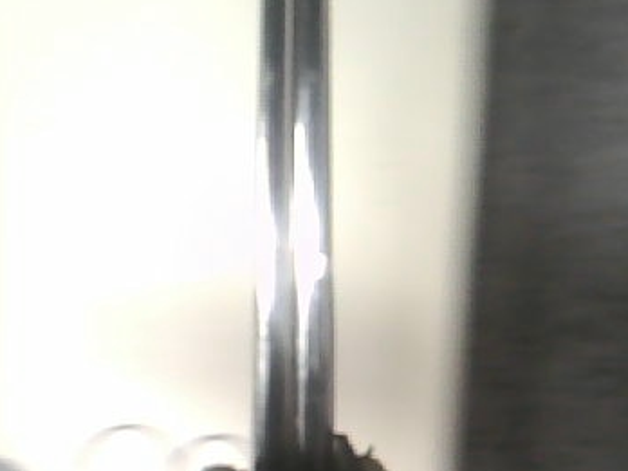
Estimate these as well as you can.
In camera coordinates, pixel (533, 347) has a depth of 7.9 inches.
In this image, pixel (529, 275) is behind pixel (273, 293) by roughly 3.1 inches.
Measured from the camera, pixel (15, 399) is 8.3 inches away.
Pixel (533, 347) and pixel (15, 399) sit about 4.8 inches from each other.
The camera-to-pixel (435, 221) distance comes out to 7.9 inches.
